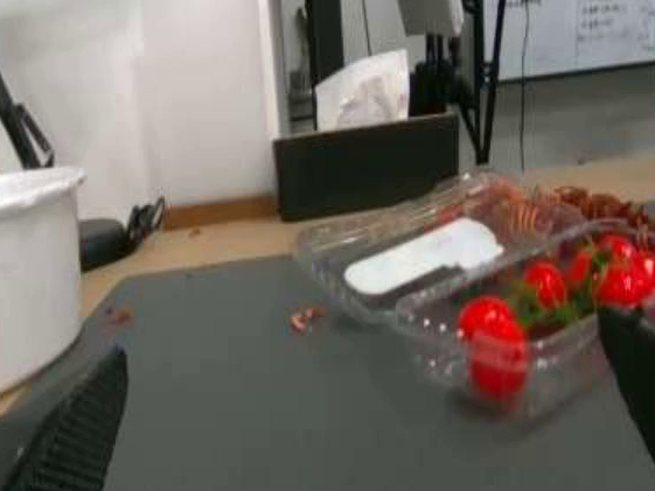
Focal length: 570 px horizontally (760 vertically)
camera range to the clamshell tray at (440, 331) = 27.4 cm
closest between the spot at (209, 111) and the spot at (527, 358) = The spot at (527, 358)
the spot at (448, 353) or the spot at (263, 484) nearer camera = The spot at (263, 484)
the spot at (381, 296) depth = 36.1 cm
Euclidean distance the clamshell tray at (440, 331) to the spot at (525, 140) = 270.5 cm
